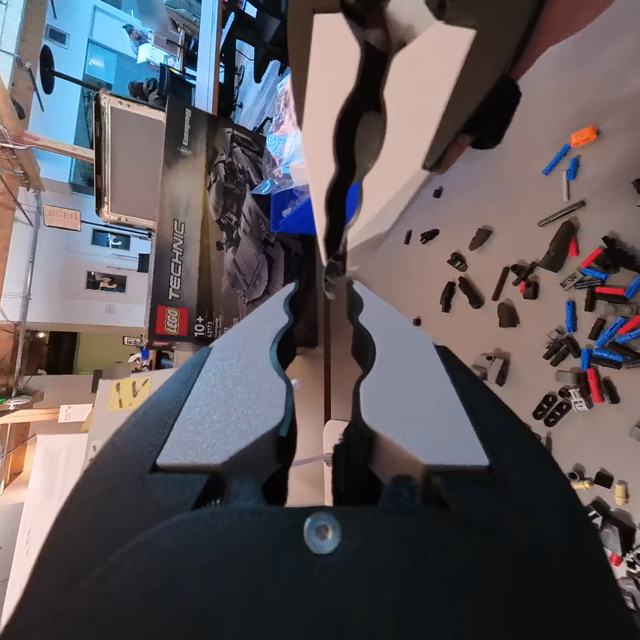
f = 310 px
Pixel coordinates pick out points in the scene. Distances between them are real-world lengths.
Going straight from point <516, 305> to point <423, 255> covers 4.8in.
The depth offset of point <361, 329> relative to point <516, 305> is -6.5in.
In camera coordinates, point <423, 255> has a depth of 14.1in.
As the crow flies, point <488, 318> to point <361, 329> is 9.3in.
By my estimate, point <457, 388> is 3.1in from the camera.
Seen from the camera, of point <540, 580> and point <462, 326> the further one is point <462, 326>.
